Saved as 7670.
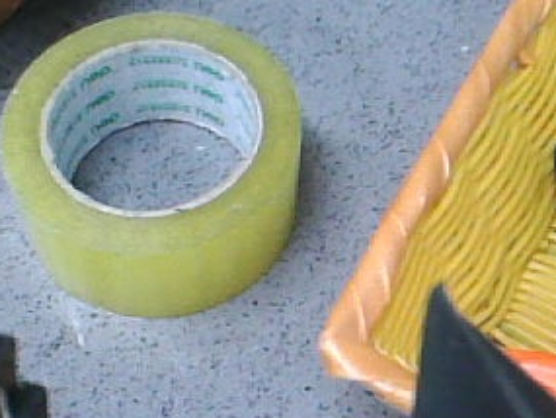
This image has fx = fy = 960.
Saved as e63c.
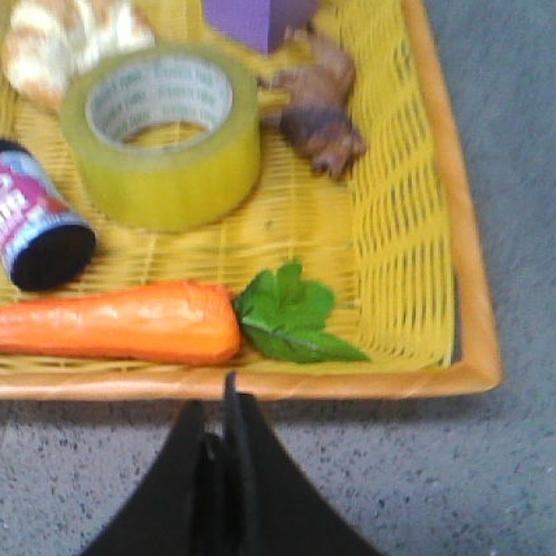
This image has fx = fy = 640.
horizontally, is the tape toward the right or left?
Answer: Left.
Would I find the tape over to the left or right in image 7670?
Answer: Left.
